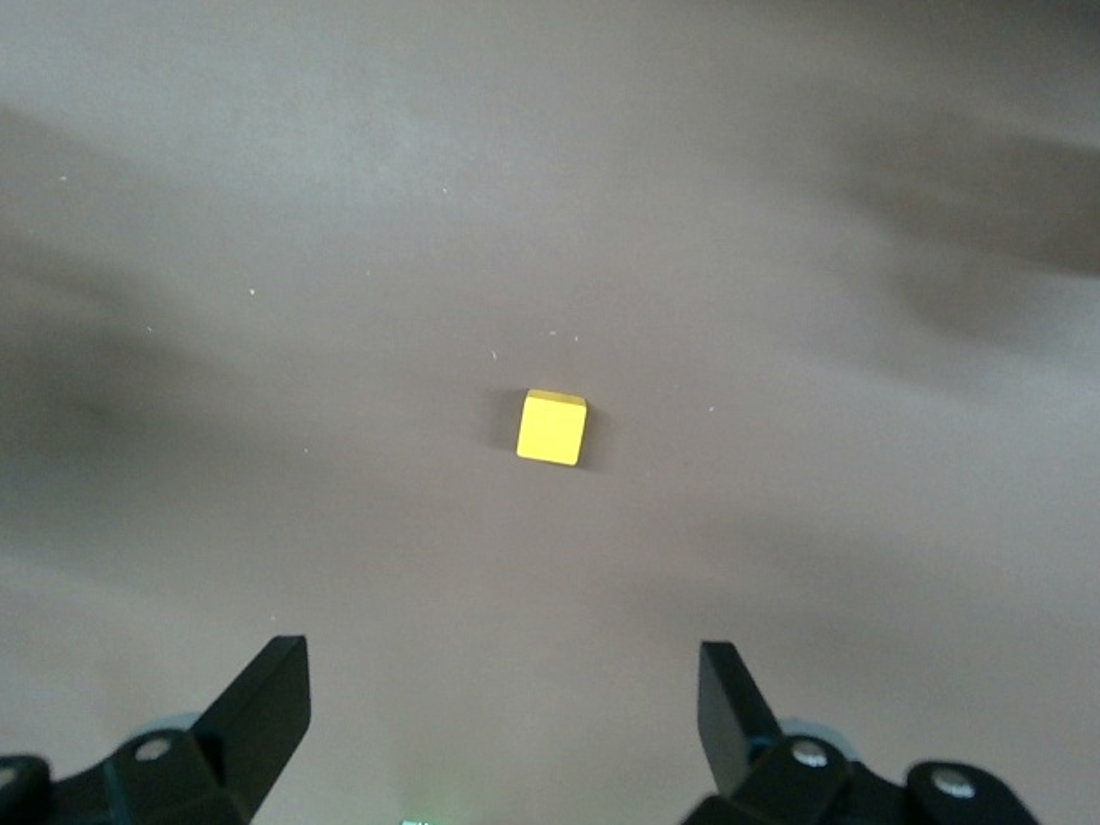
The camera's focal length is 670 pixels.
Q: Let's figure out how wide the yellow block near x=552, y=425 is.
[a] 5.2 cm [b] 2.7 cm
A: a
